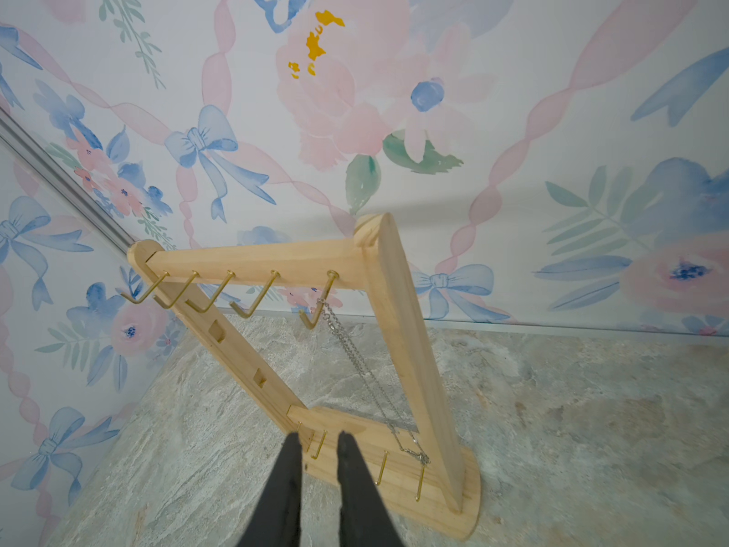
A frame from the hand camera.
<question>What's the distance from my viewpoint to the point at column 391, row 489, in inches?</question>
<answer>15.2 in</answer>
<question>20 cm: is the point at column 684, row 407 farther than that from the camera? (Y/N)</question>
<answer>Y</answer>
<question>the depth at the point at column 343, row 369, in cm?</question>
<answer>53.3 cm</answer>
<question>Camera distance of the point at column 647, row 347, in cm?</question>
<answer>42.4 cm</answer>
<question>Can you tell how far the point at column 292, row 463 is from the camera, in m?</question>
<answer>0.077 m</answer>
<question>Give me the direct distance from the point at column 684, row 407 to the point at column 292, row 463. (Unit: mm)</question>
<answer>473 mm</answer>
